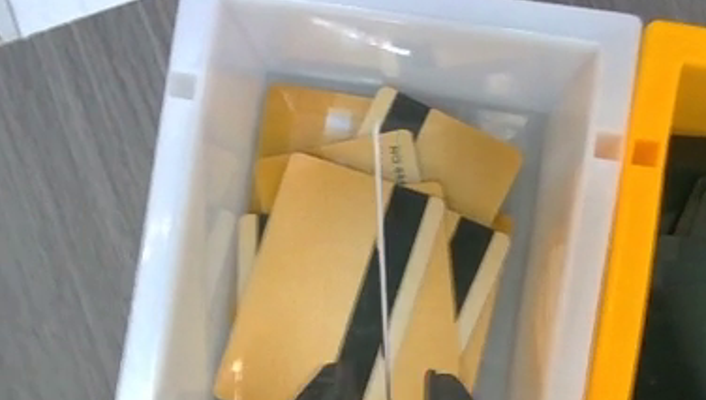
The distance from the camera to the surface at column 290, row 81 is 28.6 centimetres.
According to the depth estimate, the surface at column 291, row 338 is 26.8 centimetres from the camera.
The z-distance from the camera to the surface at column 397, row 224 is 27.2 centimetres.
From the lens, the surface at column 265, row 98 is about 28.3 centimetres away.
